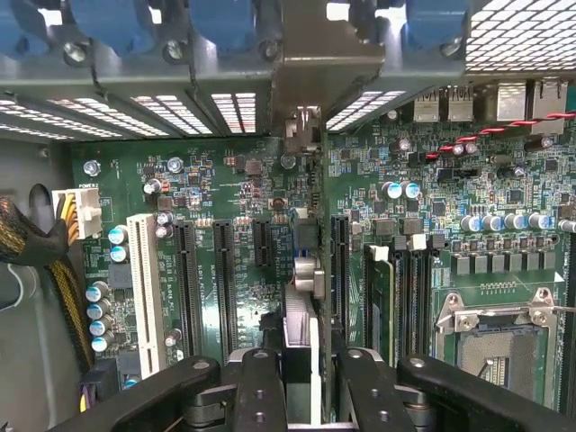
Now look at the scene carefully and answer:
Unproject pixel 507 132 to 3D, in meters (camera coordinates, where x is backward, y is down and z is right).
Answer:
(-0.180, -0.045, 0.113)

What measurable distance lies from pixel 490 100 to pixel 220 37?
0.152m

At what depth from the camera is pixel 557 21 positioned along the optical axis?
103 millimetres

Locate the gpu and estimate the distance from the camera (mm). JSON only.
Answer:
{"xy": [301, 351], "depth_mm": 112}

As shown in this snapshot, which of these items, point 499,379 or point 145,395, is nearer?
point 145,395

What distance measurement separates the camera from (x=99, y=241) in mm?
186

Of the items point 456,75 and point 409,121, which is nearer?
point 456,75

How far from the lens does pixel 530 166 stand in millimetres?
199

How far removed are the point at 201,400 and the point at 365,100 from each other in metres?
0.096

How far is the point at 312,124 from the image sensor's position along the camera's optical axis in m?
0.111

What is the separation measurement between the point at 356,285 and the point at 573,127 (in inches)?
6.02

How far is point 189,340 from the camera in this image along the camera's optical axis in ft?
0.633

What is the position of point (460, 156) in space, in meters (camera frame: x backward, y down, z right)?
(-0.188, -0.034, 0.093)

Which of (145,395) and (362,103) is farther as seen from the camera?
(362,103)

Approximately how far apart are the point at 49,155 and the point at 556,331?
30.0 centimetres

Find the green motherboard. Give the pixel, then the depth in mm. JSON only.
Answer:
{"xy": [234, 189], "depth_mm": 188}

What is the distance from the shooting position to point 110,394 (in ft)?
0.600

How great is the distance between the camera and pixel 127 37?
2.64 inches

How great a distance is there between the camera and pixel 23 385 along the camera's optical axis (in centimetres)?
14.9
